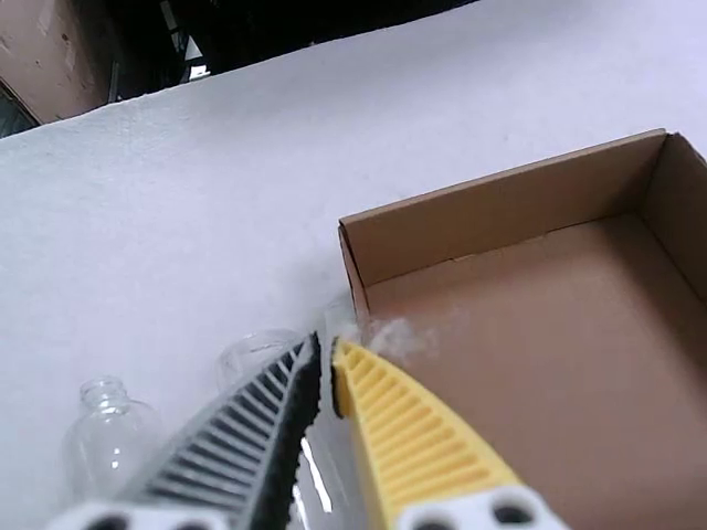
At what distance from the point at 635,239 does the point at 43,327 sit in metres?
0.359

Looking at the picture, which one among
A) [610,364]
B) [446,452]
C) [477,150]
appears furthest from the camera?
[477,150]

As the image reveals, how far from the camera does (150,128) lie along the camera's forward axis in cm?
40.0

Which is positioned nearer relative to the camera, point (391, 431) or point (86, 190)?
point (391, 431)

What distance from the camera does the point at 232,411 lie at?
4.06 inches

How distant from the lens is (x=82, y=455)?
266 mm

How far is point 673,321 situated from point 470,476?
0.220 meters

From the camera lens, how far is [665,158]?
0.252 metres

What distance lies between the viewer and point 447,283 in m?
0.282

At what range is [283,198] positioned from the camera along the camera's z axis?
0.346 m

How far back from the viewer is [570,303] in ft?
0.871

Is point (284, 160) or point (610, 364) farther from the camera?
point (284, 160)

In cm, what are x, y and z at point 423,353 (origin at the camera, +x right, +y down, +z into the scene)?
(4.1, 4.8, 26.3)

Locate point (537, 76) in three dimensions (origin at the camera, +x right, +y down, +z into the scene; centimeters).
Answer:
(14.0, -13.5, 36.8)

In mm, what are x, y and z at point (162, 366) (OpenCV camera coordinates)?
(-108, 62, 299)

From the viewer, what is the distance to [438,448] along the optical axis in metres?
0.094

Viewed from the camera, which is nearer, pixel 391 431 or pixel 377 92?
pixel 391 431

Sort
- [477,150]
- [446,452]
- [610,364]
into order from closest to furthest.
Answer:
1. [446,452]
2. [610,364]
3. [477,150]

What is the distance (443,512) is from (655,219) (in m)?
0.258

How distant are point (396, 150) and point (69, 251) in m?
0.236

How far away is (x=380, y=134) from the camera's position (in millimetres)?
362

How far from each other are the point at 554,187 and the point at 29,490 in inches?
12.79

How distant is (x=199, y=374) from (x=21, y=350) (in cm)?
11.9
